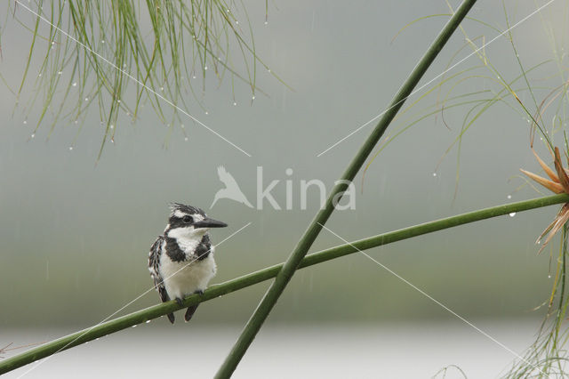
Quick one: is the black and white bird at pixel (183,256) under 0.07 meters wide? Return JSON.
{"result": false}
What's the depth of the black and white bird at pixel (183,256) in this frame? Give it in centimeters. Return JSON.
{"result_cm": 141.1}
